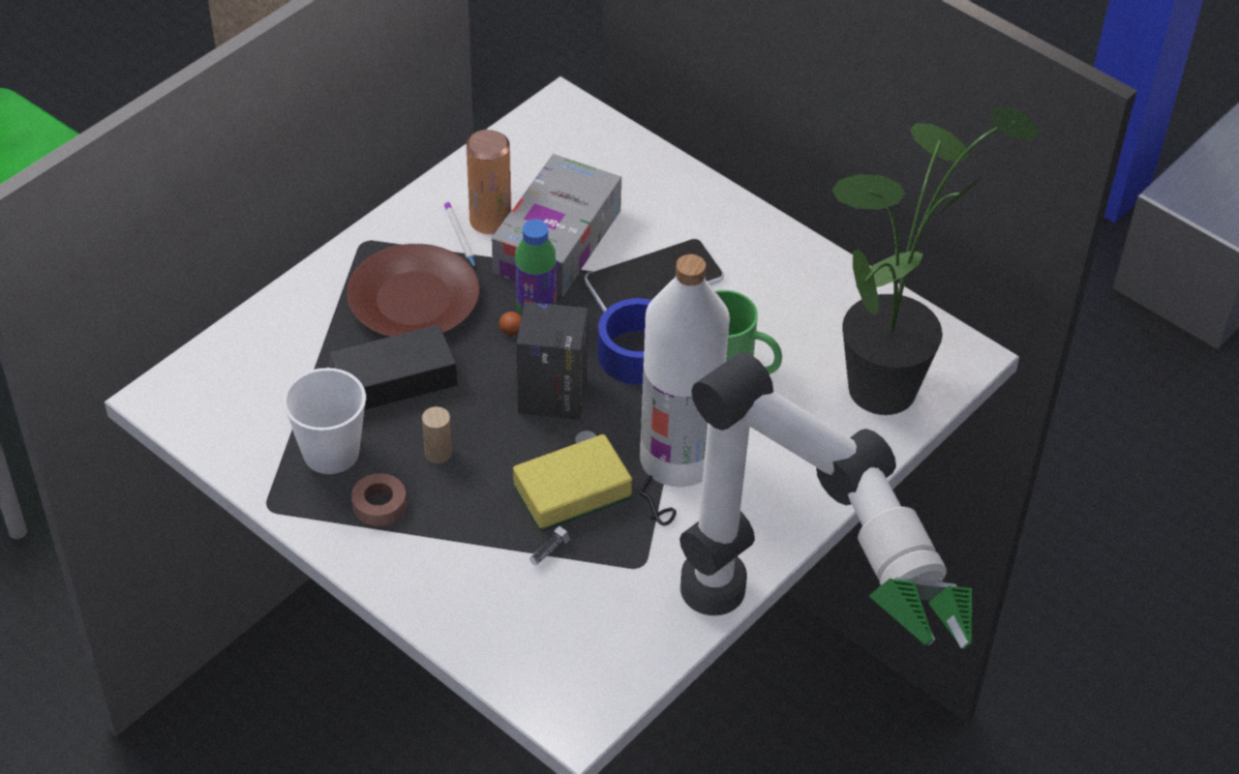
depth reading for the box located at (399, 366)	251 cm.
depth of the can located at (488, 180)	263 cm.
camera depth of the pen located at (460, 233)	269 cm.
